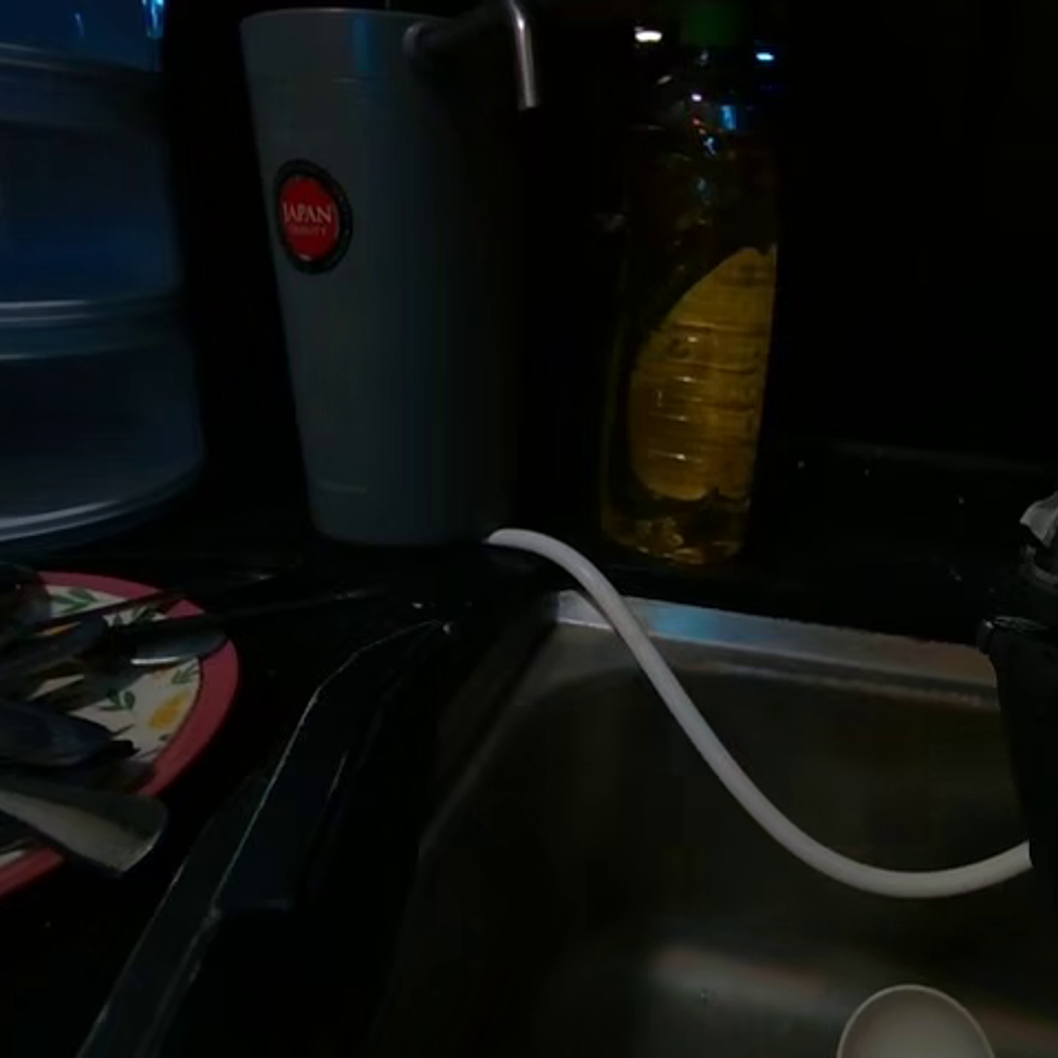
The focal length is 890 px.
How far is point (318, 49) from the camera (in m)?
0.369
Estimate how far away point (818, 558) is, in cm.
47.7
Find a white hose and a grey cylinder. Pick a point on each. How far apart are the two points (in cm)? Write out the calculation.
White hose: at (527, 538), depth ≈ 45.6 cm
Grey cylinder: at (380, 144), depth ≈ 37.9 cm
Offset across the image ≈ 17.9 cm
Depth offset = 45.6 - 37.9 = 7.7 cm
Distance = √(offset across the image² + depth offset²) = √(17.9² + 7.7²) = 19.5 cm
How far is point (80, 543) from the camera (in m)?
0.424
